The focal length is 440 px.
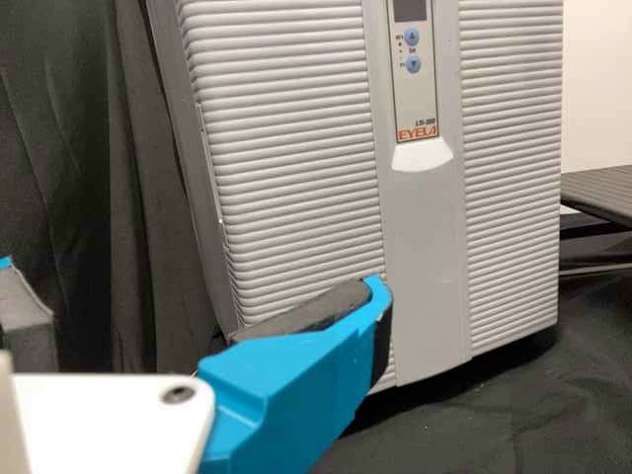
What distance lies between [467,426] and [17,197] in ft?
1.67

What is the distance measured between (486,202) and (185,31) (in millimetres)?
259

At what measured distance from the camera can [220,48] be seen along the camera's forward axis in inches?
10.99

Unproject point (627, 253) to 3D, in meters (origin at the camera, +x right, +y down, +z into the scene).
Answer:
(0.433, 0.027, 0.614)

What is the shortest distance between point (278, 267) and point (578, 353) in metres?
0.31

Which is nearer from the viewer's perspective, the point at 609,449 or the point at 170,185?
the point at 609,449

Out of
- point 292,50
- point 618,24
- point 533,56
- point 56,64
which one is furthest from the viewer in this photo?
point 618,24

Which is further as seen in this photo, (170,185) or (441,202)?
(170,185)

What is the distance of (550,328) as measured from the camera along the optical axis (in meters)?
0.46

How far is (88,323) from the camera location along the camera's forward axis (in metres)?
0.53

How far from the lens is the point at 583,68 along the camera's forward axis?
60.0cm

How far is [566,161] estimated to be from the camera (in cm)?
61.8

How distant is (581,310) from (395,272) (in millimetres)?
273

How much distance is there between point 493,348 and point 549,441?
0.09 meters

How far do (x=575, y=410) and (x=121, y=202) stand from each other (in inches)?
19.25

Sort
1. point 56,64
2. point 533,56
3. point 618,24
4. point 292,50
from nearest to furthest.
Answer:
point 292,50, point 533,56, point 56,64, point 618,24

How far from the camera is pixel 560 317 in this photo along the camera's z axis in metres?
0.48

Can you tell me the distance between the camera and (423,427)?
1.201ft

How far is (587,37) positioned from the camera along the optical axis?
59.1 centimetres

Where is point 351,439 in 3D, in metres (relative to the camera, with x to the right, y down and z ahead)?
(0.031, 0.168, 0.363)

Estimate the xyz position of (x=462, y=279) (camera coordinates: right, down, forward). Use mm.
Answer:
(125, 39, 372)

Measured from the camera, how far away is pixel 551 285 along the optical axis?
41.5 centimetres

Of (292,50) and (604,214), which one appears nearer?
(292,50)
